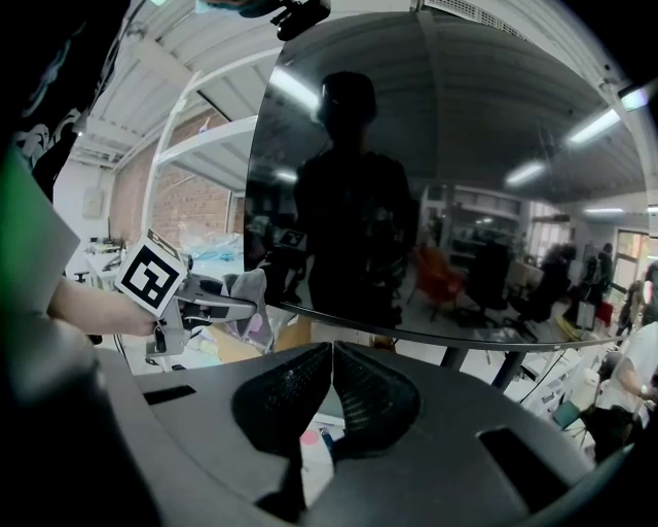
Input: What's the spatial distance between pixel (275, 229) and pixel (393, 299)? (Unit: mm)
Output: 209 millimetres
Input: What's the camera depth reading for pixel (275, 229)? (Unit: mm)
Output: 243 millimetres
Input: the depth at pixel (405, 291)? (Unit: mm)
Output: 194 millimetres
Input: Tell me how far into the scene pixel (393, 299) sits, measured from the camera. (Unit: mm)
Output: 201 millimetres
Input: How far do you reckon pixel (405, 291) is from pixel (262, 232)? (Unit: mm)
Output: 242 millimetres
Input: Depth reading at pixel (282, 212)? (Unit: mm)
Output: 234 millimetres
